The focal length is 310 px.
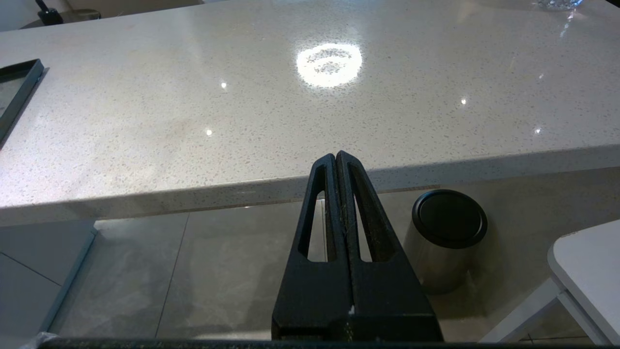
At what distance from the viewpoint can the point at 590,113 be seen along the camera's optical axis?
355 millimetres

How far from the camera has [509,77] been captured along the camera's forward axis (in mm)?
417

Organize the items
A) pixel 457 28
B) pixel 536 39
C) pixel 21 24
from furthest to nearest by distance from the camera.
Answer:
1. pixel 21 24
2. pixel 457 28
3. pixel 536 39

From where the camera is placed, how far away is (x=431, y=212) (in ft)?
2.978

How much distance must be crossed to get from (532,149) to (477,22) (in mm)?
316

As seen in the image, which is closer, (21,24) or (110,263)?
(110,263)

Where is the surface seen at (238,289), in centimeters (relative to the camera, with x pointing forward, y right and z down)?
(111.4, -26.8, 41.0)

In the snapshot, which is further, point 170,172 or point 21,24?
point 21,24

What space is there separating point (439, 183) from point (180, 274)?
1.110 m

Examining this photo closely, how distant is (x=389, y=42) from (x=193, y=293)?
1053mm

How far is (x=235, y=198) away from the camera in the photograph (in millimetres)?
363

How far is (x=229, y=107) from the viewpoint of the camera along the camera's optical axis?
448 mm

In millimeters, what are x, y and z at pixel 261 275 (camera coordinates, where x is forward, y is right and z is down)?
(1140, -188, 367)

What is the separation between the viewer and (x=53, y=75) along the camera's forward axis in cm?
58.5

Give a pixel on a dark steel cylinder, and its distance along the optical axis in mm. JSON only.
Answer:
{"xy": [443, 237], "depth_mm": 849}

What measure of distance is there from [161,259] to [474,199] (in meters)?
1.174

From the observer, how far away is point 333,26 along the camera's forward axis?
585 millimetres

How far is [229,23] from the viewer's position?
65.5 centimetres
